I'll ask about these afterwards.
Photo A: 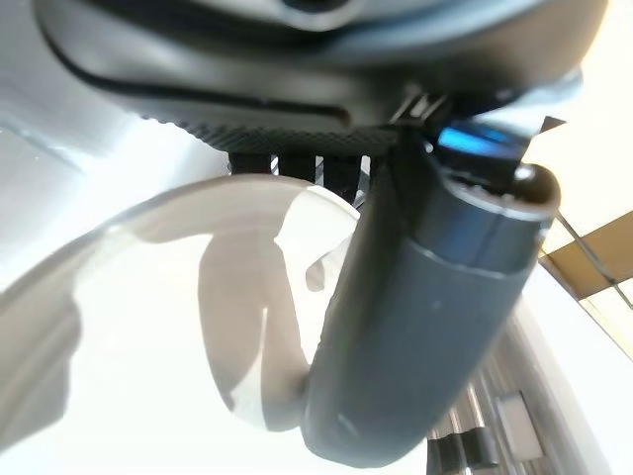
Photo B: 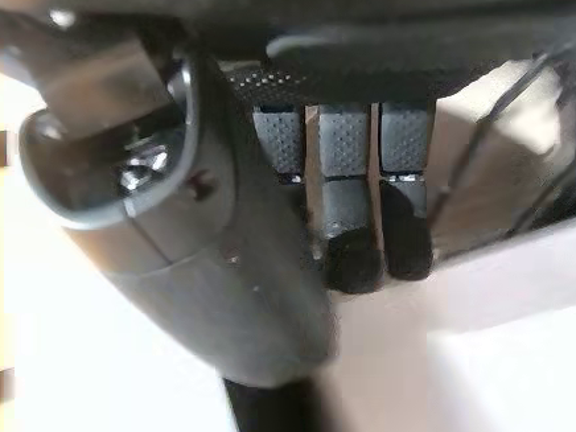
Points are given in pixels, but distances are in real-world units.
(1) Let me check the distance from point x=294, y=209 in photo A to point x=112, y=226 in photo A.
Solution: 59mm
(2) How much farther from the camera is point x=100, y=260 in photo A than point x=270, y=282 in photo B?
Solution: 31mm
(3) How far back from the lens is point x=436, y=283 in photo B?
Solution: 133mm
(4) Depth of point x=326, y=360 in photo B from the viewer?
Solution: 94mm
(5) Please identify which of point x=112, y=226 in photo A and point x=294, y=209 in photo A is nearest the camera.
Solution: point x=112, y=226 in photo A
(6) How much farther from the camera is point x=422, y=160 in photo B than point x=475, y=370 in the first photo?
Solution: 66mm
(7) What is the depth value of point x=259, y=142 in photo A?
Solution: 75mm
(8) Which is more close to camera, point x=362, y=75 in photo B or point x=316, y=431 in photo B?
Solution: point x=362, y=75 in photo B
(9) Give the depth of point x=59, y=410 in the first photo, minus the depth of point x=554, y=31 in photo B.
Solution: 40mm
